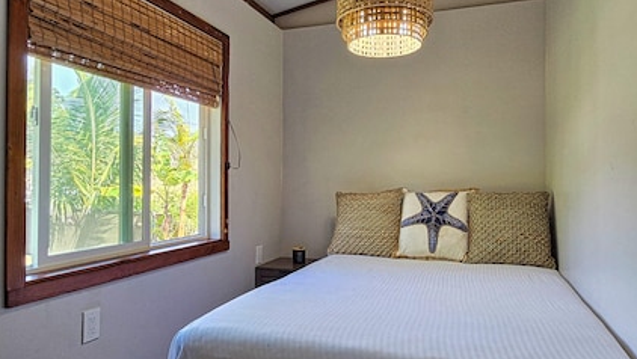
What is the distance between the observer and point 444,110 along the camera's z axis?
8.84 ft

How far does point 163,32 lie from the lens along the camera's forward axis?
6.44ft

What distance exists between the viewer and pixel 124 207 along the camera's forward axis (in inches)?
74.4

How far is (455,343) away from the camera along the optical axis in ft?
3.57

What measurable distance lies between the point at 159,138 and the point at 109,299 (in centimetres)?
80

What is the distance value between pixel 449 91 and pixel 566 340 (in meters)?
1.93

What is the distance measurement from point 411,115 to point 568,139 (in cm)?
111

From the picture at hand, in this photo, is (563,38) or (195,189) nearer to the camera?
(563,38)

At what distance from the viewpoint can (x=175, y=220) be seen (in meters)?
2.21

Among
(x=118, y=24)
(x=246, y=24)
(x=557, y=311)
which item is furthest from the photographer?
(x=246, y=24)

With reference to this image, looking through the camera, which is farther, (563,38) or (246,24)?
(246,24)

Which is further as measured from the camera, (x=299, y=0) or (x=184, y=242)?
(x=299, y=0)

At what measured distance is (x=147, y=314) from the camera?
1.87 m

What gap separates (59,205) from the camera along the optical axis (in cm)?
160

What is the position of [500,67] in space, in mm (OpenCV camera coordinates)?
(1214, -745, 2560)

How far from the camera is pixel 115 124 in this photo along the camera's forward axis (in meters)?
1.85

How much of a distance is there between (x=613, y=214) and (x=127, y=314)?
1.93 meters

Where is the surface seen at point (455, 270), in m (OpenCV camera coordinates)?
(0.72, 0.48, 2.03)

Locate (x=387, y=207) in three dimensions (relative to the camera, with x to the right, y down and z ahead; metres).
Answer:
(0.46, 0.18, 2.59)

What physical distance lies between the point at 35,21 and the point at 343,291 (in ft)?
4.81

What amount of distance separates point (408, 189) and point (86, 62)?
6.49ft

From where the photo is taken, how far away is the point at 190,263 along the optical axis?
2155 millimetres

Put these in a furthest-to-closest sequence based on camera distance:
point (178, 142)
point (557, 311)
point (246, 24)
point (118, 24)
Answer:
1. point (246, 24)
2. point (178, 142)
3. point (118, 24)
4. point (557, 311)
